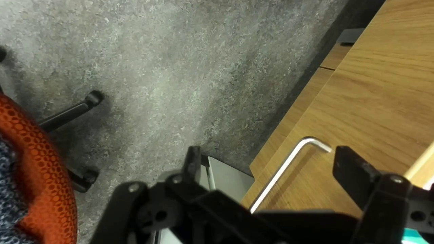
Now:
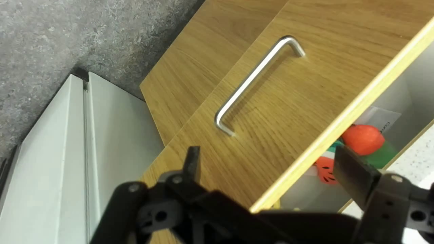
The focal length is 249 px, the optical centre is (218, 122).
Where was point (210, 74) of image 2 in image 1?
hidden
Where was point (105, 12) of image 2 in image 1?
[220, 109]
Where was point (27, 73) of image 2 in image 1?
[166, 161]
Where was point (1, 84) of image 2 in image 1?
[150, 171]
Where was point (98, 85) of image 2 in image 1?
[216, 169]
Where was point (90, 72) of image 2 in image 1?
[209, 156]
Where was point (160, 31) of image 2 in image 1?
[264, 116]
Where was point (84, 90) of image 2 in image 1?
[208, 175]
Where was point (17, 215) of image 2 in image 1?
out of view
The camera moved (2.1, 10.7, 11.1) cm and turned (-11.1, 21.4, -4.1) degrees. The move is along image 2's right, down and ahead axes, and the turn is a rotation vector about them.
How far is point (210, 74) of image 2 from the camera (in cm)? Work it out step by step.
Same point in image 1: hidden, so can't triangulate
Depth: about 59.7 cm
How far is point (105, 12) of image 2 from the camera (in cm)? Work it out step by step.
Same point in image 1: (220, 109)
Lens distortion: small
Corrected for the turn = (220, 109) rotated by (11.1, -21.4, 4.1) degrees = (124, 53)
Parallax in y = 53 - 12 = 41 px
Pixels from centre = 53 - 122 = -69 px
Depth = (focal length * move down - pixels from centre * move ahead) / parallax = (249 * 10.7 - (-69) * 11.1) / 41 = (2664.3 - (-765.9)) / 41 = 3430.2 / 41 = 83.7 cm
